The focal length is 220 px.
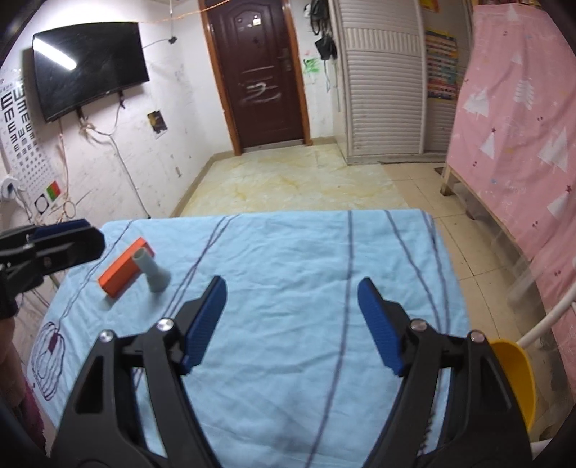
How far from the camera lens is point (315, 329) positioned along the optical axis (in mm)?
163

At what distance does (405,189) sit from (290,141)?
1.428 m

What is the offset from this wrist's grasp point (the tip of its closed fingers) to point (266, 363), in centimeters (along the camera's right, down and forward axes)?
(-2.0, 6.7, 1.7)

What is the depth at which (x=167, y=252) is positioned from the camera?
0.836 feet

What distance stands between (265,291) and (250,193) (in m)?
1.644

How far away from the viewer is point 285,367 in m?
0.142

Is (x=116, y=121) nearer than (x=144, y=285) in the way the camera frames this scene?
No

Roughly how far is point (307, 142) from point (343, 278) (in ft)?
7.829

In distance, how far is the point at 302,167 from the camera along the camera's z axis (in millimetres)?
1984

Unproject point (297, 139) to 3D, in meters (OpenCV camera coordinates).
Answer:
(0.069, -1.009, 2.407)

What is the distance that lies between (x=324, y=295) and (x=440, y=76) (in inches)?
86.19

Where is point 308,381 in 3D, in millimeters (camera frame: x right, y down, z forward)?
(12, 111, 131)

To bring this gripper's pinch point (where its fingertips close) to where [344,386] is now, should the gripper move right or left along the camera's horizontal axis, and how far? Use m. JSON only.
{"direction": "right", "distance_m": 0.036}

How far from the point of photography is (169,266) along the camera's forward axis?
0.779 feet

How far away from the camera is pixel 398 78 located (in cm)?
134.2

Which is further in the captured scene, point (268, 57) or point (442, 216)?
point (268, 57)

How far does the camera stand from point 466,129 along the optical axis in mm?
967

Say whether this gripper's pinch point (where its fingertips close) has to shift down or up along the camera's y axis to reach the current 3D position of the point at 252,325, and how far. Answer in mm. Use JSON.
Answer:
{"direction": "down", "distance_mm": 47}

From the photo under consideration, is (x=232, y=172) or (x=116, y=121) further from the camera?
(x=232, y=172)

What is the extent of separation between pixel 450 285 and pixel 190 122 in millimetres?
2421

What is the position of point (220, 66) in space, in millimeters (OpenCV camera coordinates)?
(-743, -1687, 1797)

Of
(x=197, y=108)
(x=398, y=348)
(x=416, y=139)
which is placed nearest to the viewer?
(x=398, y=348)

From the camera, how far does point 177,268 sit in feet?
0.761

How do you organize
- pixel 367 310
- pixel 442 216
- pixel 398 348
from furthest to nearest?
pixel 442 216, pixel 367 310, pixel 398 348

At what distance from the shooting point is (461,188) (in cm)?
124.8

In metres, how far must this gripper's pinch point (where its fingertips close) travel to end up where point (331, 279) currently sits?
0.075

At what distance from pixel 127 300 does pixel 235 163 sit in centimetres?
227.9
